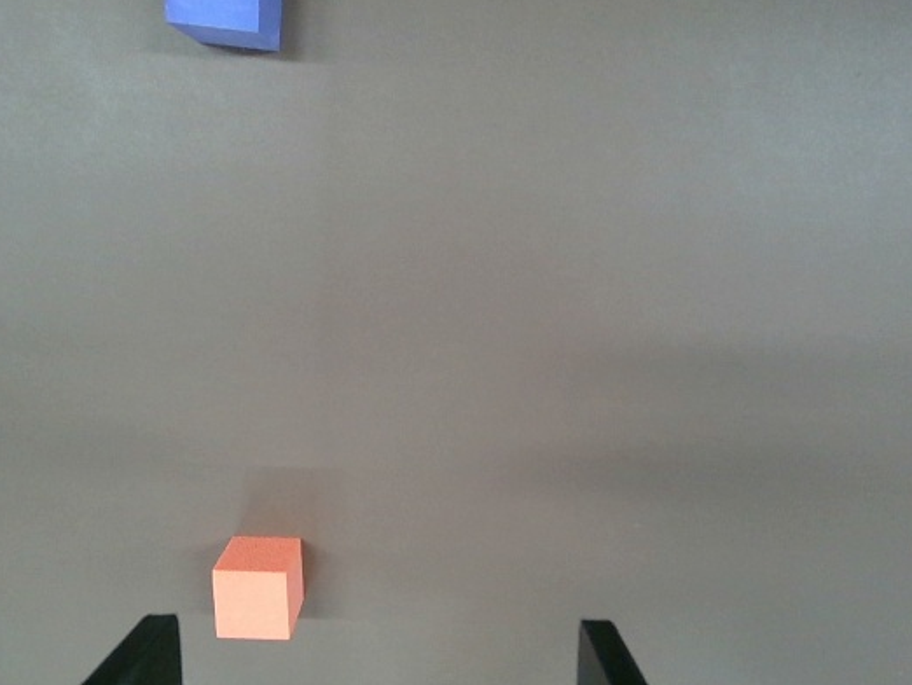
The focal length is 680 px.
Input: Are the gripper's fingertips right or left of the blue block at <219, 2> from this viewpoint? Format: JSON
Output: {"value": "right"}
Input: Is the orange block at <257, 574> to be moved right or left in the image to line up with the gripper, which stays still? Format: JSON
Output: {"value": "right"}
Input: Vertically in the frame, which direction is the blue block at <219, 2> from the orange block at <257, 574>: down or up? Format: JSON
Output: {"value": "up"}
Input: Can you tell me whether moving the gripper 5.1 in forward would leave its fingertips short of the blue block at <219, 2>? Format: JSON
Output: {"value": true}
